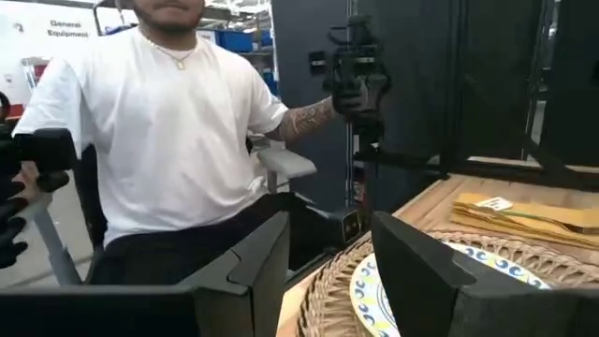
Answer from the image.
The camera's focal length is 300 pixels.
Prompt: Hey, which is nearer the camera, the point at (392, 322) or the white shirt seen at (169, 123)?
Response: The nearer one is the point at (392, 322).

